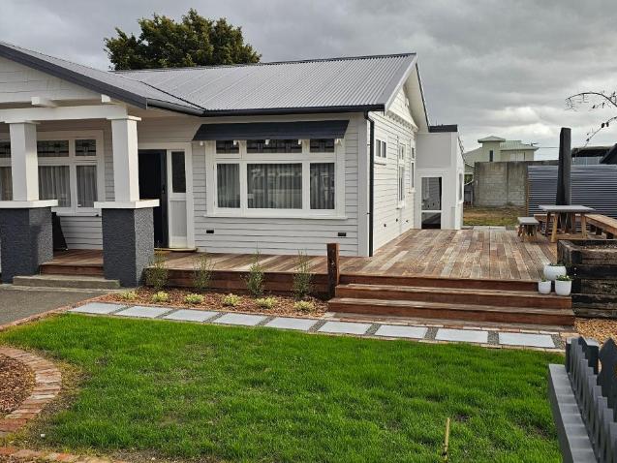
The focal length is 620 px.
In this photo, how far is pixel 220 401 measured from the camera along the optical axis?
4.46m

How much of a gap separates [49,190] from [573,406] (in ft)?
37.4

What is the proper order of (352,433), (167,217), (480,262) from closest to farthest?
(352,433), (480,262), (167,217)

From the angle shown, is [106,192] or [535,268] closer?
[535,268]

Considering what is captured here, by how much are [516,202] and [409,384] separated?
25814 mm

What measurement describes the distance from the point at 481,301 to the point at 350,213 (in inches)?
137

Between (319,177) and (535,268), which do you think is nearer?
(535,268)

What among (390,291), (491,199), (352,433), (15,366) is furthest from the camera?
(491,199)

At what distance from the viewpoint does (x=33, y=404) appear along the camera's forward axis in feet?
14.6

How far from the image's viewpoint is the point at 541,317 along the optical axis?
726cm

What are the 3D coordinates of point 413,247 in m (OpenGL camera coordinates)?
(2.05, -0.31, -12.19)

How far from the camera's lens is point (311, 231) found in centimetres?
1097

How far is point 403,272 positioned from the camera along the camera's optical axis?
8.90m

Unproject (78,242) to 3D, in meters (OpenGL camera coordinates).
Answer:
(-4.51, -0.22, -12.03)

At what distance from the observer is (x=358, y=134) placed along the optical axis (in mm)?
10555

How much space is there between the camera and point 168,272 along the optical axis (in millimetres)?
9357

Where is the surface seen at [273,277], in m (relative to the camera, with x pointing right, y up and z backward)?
(-0.51, -0.67, -8.98)

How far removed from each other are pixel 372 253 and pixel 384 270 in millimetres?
1699

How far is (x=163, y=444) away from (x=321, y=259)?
6.85 m

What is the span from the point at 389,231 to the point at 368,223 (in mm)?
2530

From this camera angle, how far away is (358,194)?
34.9ft

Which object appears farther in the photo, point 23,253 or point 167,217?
point 167,217

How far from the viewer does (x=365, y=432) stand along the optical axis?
153 inches
